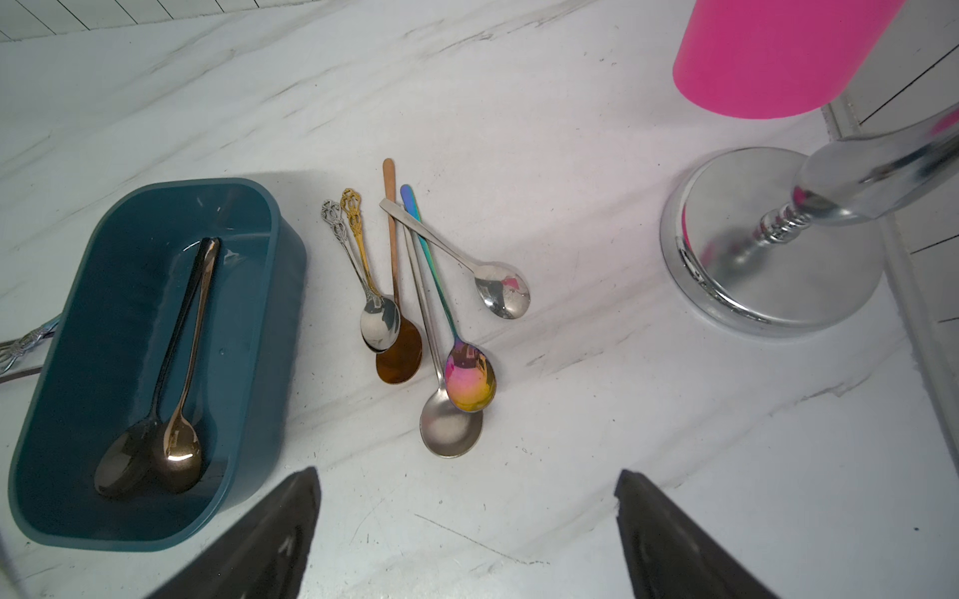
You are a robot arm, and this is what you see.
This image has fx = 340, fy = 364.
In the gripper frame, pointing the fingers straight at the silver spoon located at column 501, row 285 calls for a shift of 2.7 centimeters to the right and 3.0 centimeters down.
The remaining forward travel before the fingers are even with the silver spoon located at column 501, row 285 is 19.9 centimeters.
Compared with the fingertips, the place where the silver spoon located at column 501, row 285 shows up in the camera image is higher.
